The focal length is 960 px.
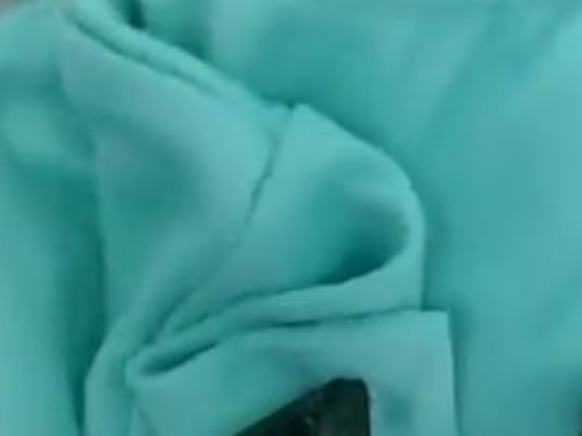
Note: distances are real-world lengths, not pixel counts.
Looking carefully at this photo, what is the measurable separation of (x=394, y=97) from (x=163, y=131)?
27 mm

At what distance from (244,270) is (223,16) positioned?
0.029 meters

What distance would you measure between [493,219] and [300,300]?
0.025m

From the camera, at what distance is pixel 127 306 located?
0.120 metres

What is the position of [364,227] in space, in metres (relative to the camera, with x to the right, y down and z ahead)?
(0.009, 0.001, 0.115)

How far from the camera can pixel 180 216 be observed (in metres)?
0.115

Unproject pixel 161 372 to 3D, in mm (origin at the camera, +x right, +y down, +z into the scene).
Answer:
(-15, 19, 120)

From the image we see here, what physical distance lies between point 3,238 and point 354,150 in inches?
1.65

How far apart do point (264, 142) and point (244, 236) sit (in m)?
0.011

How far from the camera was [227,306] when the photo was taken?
118 millimetres

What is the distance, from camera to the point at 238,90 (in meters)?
0.114

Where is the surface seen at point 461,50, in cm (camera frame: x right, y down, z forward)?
(1.9, -1.9, 10.9)

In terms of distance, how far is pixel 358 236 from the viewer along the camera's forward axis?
11.6 centimetres

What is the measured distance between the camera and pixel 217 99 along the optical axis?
112mm

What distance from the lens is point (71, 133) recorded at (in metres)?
0.119

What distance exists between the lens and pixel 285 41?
0.368ft

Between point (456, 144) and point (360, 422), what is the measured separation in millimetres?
36

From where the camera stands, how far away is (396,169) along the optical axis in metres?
0.113
